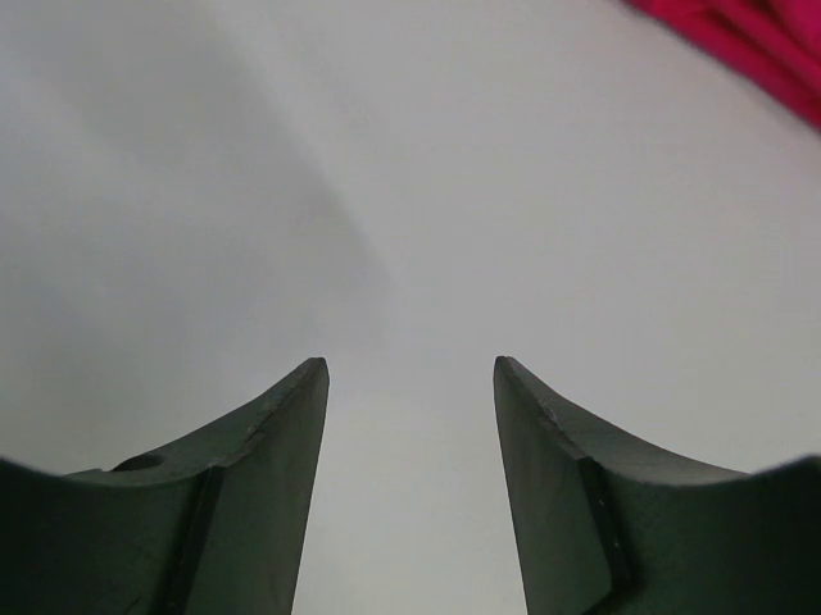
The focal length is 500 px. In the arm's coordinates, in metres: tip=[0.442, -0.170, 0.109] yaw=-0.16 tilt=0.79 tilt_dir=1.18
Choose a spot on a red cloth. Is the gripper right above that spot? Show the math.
Red cloth: at (767, 39)
Going straight down, the gripper lands at: (366, 326)
Gap right in the picture ≈ 0.207 m
Gap up in the picture ≈ 0.144 m
Picture right, in the arm's axes = (cos(yaw), sin(yaw)) = (cos(-0.16), sin(-0.16)) = (0.987, -0.159)
Picture up, in the arm's axes = (-sin(yaw), cos(yaw)) = (0.159, 0.987)
Move = gap right × picture right + gap up × picture up = 0.207 × (0.987, -0.159) + 0.144 × (0.159, 0.987) = (0.227, 0.109) m
New position = tip + move = (0.442, -0.170) + (0.227, 0.109) = (0.669, -0.061) m
Length of the move = √(0.227² + 0.109²) = 0.252 m
Lined up (within 0.02 m)? 0.252 ≥ 0.02, so no
